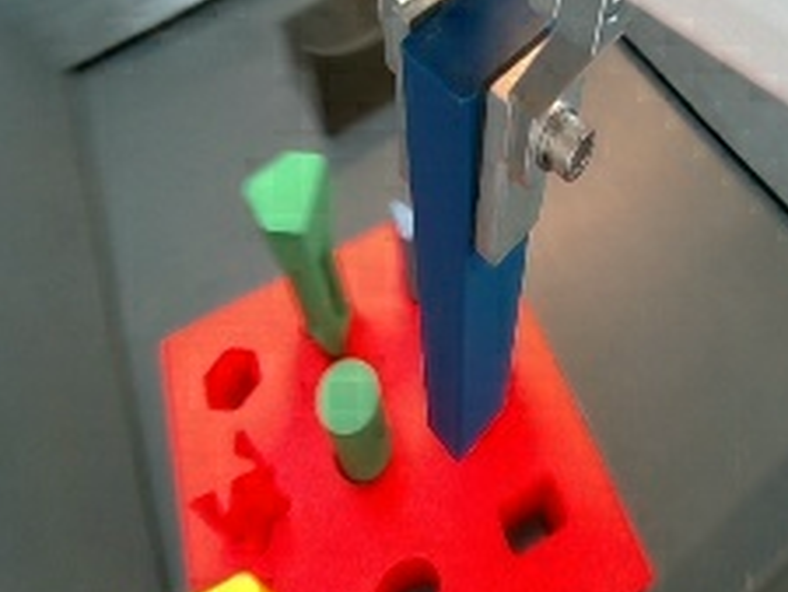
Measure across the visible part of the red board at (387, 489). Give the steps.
Real span ≈ 22.8 cm
Endpoints: (192, 587), (568, 399)
Apparent span = √((568 - 192)² + (587 - 399)²) = 420 px
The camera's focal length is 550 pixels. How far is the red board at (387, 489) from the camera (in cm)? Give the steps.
Distance = focal length · real span / apparent span = 550 · 22.8 / 420 = 29.9 cm
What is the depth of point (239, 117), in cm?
53.3
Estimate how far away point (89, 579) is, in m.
0.318
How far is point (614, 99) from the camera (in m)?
0.502
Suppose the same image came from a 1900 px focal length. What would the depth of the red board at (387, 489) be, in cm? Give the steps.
Distance = focal length · real span / apparent span = 1900 · 22.8 / 420 = 103.1 cm
